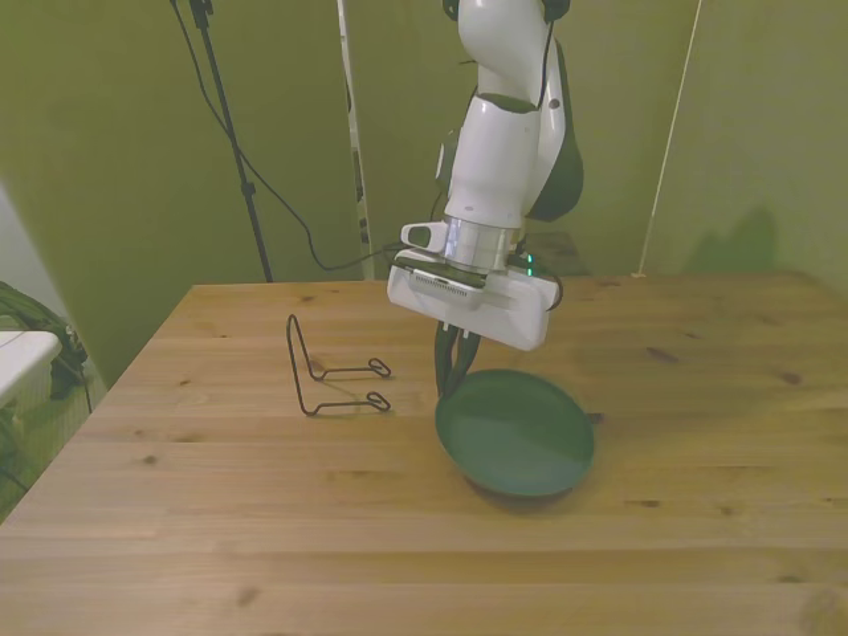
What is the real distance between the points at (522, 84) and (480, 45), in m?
0.075
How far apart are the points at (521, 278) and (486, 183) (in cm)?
10.6
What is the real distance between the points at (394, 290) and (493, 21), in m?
0.364
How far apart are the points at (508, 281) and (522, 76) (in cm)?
31.5
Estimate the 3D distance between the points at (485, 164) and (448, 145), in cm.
8.2
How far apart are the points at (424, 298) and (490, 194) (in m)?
0.151
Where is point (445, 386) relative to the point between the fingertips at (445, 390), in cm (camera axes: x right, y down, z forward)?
-0.1, -0.7, -1.5
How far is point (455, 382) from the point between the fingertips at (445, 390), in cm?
2.2
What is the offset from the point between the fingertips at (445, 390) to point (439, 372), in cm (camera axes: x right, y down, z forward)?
-0.9, -2.3, -1.3
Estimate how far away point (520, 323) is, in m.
0.557
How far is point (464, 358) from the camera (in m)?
0.611
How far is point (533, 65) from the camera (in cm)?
66.2
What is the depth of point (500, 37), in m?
0.658
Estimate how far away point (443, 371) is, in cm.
62.7
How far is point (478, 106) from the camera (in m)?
0.518
